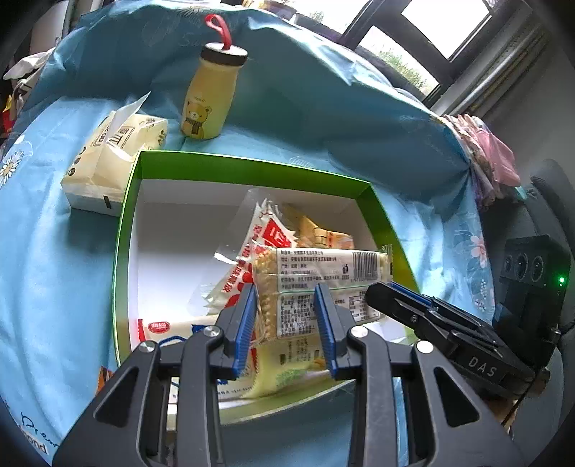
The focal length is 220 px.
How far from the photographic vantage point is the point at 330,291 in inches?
5.11

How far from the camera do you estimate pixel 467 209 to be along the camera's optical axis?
51.3cm

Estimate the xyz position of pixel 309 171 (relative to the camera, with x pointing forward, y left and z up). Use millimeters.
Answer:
(226, -22, 68)

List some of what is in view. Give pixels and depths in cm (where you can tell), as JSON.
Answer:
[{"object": "pale tissue pack", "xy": [107, 168], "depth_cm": 13.8}, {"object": "yellow bear-print bottle", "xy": [208, 97], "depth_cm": 23.3}, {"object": "blue floral cloth", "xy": [47, 251]}]

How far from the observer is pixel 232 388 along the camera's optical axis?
13.0 centimetres

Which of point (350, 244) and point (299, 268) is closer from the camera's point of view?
point (299, 268)

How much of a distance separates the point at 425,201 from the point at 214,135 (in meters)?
0.49

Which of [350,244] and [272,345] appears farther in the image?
[350,244]

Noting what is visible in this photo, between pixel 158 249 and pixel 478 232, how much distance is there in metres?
0.76

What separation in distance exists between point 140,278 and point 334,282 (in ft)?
0.53

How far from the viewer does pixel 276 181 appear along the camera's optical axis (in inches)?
9.02

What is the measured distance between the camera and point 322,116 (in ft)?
1.21

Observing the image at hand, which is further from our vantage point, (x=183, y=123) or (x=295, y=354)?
(x=183, y=123)

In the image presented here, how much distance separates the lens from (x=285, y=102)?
0.34 meters

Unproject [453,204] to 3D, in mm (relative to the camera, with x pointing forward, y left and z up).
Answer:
(523, -494, 92)

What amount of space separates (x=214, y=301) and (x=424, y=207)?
0.51 meters

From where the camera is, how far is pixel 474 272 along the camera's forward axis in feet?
1.53

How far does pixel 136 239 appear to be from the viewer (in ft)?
0.53
